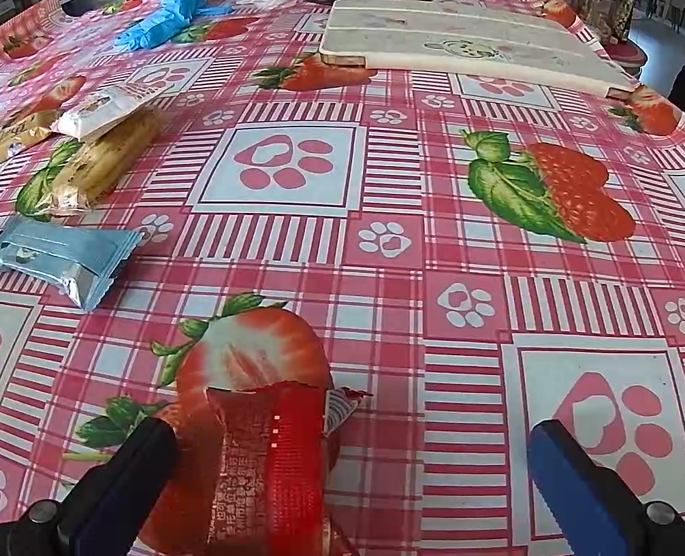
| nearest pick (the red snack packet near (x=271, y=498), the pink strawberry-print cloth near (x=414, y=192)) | The red snack packet. |
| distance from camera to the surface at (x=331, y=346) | 13.0 centimetres. |
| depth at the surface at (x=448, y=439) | 11.0 centimetres. |
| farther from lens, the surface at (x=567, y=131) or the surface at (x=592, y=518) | The surface at (x=567, y=131). |
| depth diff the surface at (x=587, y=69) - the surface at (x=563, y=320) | 12.9 centimetres. |
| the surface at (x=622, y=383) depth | 11.6 centimetres. |
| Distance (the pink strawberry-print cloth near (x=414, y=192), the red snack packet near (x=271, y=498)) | 13.6 centimetres. |
